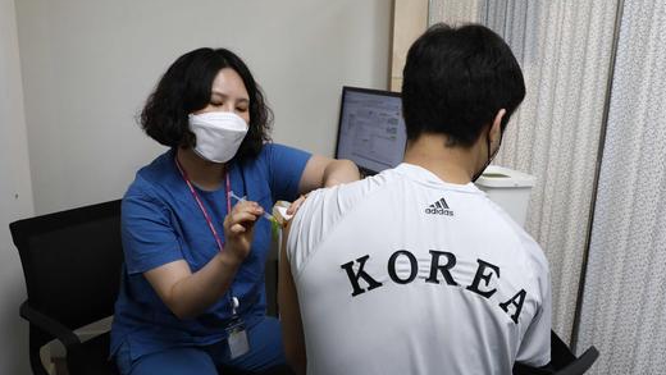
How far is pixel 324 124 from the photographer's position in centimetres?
242

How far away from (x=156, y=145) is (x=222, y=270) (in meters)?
1.34

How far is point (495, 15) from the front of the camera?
2098mm

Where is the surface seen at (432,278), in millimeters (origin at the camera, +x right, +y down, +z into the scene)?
(146, 134, 759)

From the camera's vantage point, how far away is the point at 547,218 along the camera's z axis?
197cm

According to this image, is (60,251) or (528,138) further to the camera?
(528,138)

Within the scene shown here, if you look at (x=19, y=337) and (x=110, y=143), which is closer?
(x=19, y=337)

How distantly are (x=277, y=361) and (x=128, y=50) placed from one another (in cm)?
143

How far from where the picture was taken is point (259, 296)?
146 cm

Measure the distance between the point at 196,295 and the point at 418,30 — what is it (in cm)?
174

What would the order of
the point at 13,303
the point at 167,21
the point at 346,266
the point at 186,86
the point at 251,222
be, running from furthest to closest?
the point at 167,21, the point at 13,303, the point at 186,86, the point at 251,222, the point at 346,266

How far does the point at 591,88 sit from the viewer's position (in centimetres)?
176

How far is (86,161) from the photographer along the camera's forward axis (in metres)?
2.13

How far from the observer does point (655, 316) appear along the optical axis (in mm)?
1650

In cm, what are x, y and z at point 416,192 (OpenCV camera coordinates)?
(13, 1, 80)

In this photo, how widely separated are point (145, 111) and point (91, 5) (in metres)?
1.00

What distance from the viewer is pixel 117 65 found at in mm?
2082

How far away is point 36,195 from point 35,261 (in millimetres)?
854

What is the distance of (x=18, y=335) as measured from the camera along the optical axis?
1.76m

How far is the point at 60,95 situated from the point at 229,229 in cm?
147

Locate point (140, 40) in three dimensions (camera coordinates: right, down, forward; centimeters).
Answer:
(-80, -61, 209)

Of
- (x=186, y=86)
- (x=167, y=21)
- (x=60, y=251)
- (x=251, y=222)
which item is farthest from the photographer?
(x=167, y=21)

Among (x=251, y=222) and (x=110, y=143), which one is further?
(x=110, y=143)
